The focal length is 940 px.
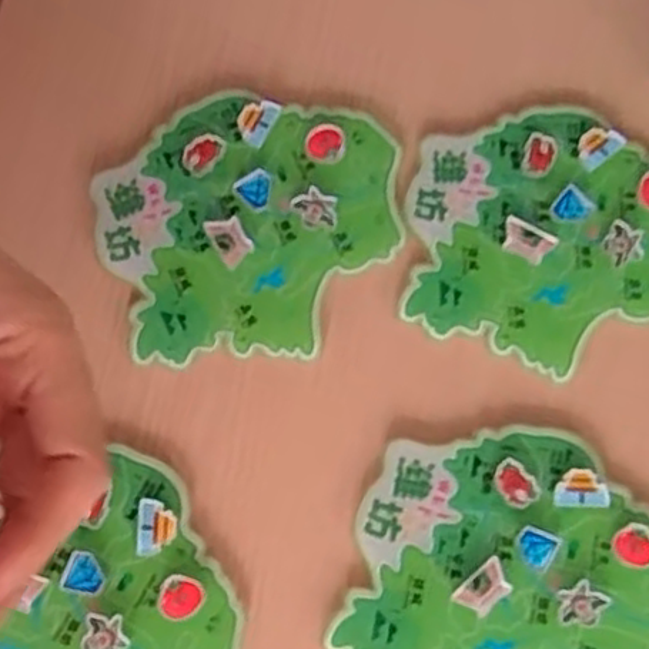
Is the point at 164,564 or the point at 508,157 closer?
the point at 164,564

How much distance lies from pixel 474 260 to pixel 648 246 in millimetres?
63

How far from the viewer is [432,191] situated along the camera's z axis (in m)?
0.342

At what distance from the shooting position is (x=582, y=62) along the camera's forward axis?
36.3 centimetres

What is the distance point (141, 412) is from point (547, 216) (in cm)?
15.9

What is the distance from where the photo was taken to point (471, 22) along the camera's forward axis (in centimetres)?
36.6

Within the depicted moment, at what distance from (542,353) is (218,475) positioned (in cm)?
11.9

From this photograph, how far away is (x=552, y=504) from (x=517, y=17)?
0.611 feet

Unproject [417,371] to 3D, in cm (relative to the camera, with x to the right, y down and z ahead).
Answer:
(3.2, 1.6, 32.2)

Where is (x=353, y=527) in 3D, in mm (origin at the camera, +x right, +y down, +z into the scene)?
(9, 67, 305)

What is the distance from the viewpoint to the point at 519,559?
30.1cm

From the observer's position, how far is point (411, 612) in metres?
0.295

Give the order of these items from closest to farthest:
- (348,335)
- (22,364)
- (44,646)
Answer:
(22,364) → (44,646) → (348,335)

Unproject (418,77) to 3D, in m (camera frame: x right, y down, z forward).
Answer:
(0.035, -0.091, 0.355)

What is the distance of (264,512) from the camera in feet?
1.005

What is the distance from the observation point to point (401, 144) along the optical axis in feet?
1.136

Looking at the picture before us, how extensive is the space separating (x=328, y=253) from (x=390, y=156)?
4.4cm

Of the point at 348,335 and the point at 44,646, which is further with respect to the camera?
the point at 348,335

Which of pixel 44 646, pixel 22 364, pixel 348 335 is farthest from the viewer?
pixel 348 335

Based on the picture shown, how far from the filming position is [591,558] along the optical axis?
0.996ft

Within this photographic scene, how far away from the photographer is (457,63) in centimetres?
35.8

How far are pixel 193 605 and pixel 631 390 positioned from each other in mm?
164

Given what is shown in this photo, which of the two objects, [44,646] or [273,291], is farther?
[273,291]
